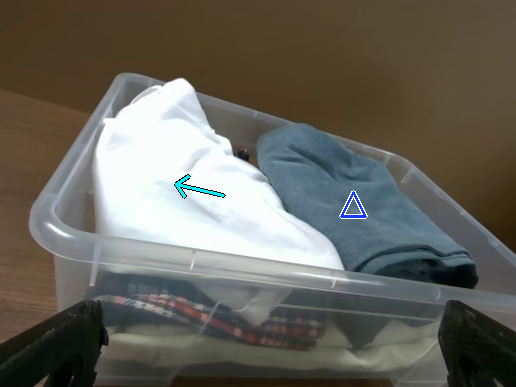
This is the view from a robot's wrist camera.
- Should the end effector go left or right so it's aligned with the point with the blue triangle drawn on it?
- right
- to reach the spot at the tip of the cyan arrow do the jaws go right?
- no
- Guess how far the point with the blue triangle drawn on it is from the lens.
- 33.9 centimetres
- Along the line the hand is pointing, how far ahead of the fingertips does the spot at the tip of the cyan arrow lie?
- 14.1 centimetres
